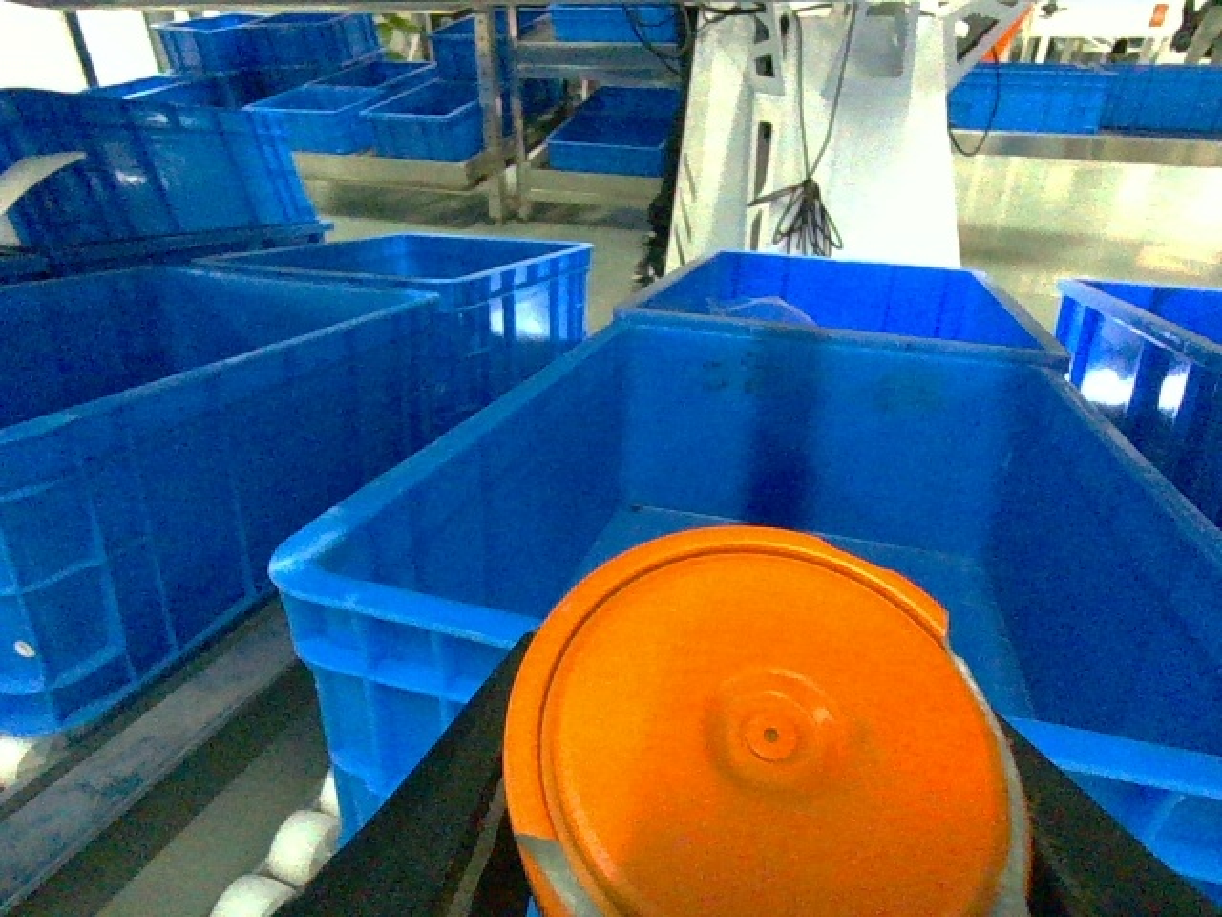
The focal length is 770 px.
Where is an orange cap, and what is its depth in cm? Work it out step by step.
Position in the image: (749, 730)
Edges: (508, 722), (990, 722)
Size in the image = 990 − 508 = 482 px
Physical size ≈ 4.1 cm
Depth = focal length × physical size ÷ size in the image = 770 × 4.1 ÷ 482 = 6.5 cm
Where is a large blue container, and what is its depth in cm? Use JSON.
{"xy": [854, 300], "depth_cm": 99.8}
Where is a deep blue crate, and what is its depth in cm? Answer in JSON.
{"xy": [188, 411], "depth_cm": 42.9}
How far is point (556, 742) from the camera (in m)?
0.07
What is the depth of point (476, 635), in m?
0.22
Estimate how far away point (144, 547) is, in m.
0.42
